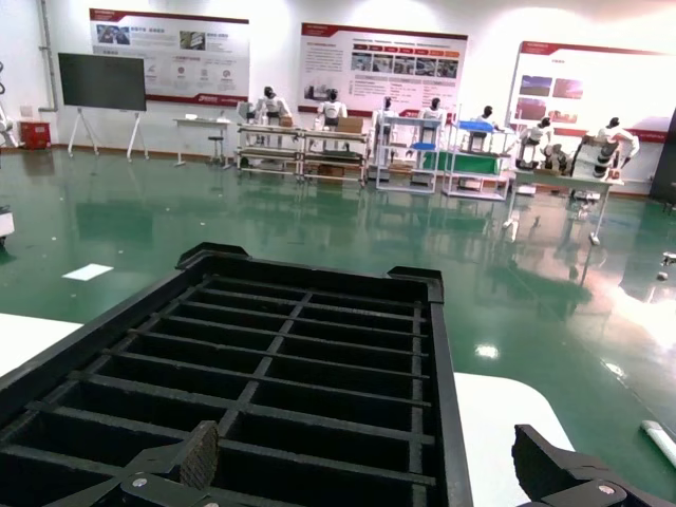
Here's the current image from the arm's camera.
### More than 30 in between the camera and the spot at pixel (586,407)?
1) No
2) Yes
2

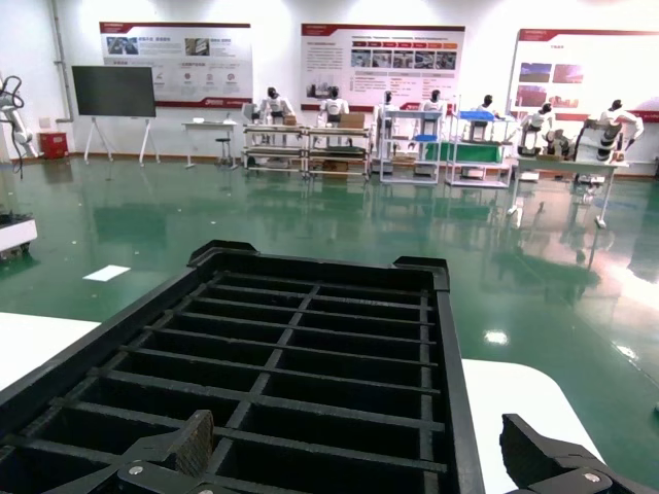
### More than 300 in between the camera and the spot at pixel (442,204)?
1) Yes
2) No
2

